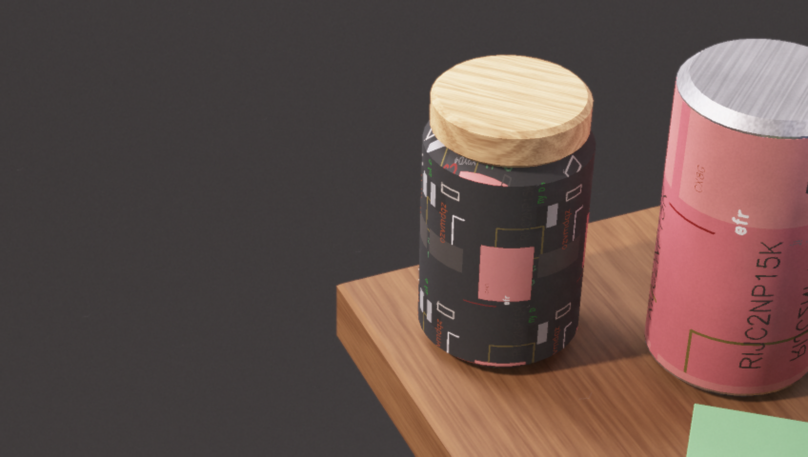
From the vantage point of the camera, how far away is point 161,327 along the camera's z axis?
5.560 feet

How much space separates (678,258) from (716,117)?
0.207ft

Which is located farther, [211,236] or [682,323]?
[211,236]

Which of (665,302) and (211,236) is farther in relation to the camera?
(211,236)

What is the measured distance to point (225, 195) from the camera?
189.7cm

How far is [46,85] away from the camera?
6.885 ft

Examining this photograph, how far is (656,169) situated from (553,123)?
1.400 m

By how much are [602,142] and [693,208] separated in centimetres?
143.1

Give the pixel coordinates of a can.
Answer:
(735,223)

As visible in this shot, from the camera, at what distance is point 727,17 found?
2.284 metres

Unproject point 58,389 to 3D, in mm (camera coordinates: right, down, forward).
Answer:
(-337, 158, 1611)

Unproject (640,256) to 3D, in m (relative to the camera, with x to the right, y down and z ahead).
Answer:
(0.100, 0.012, 0.700)

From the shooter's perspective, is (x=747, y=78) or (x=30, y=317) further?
(x=30, y=317)

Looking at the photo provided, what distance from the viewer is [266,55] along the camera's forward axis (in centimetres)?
217.2

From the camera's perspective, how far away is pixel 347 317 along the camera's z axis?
67.8 cm

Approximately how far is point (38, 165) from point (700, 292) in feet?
4.757

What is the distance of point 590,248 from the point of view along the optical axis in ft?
2.310

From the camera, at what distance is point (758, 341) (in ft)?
1.985
